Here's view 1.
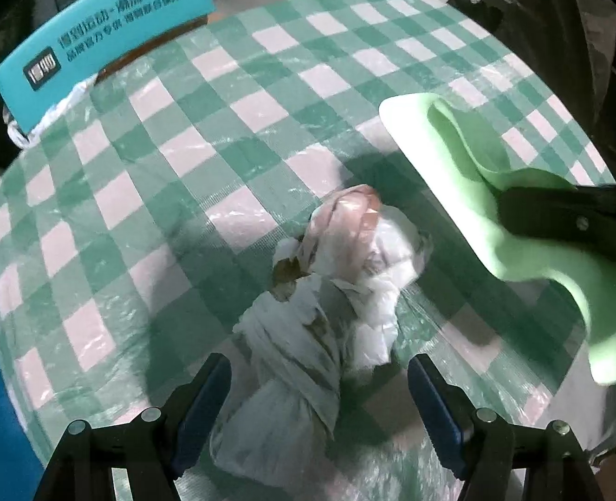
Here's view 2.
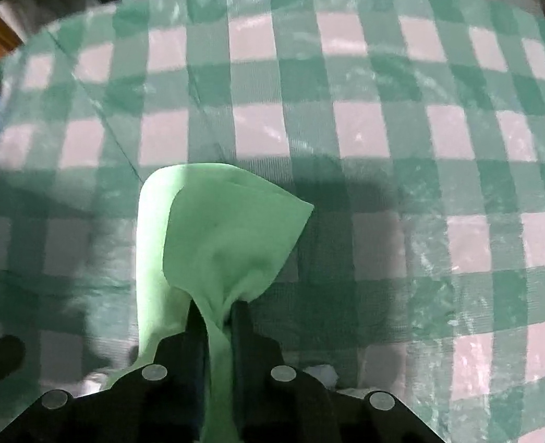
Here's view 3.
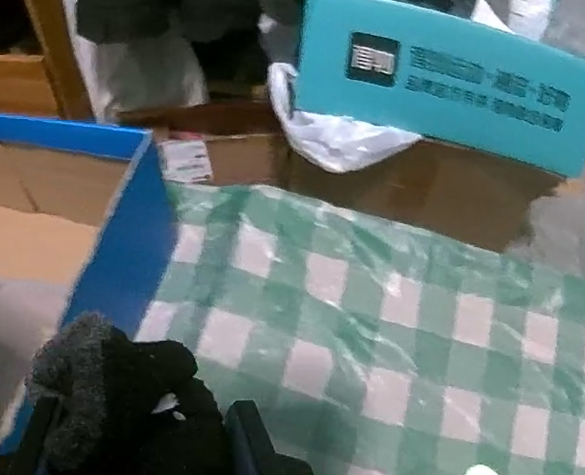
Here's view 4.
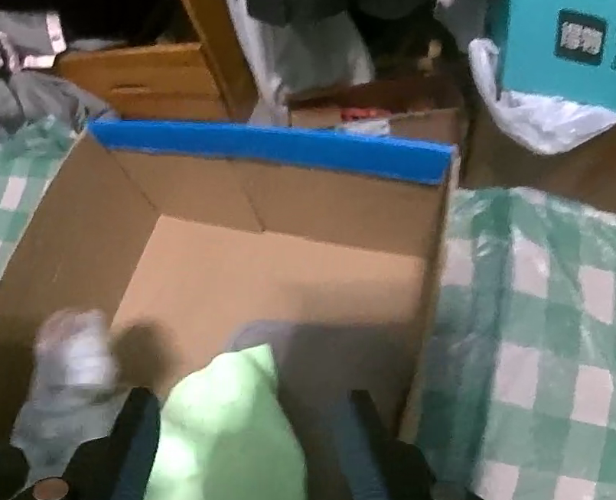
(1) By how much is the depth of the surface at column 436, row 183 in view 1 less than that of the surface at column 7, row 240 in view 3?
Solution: 276 mm
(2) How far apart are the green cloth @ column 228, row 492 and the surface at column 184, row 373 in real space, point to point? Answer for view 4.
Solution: 121 mm
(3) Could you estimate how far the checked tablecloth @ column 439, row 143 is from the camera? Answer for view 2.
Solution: 172 mm
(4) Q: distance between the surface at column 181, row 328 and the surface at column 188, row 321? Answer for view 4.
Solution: 7 mm
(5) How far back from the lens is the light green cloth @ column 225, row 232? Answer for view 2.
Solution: 132 mm
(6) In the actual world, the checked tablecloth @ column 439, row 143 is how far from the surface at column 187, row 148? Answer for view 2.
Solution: 150 mm
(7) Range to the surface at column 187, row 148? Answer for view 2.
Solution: 176 mm
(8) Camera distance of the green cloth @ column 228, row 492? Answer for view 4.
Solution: 189 mm
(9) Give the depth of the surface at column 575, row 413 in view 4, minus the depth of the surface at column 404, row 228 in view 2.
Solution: 78 mm
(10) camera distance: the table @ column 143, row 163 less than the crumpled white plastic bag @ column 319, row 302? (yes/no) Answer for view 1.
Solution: no
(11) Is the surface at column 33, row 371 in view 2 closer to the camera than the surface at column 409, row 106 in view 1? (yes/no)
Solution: no
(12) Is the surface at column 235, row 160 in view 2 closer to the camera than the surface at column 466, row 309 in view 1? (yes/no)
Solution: no
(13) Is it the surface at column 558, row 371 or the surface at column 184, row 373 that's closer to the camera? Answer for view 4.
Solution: the surface at column 558, row 371
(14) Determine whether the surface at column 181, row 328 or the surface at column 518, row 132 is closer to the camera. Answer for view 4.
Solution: the surface at column 181, row 328
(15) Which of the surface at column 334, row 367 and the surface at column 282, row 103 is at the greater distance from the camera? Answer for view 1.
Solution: the surface at column 282, row 103
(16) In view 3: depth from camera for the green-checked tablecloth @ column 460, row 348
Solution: 351 mm
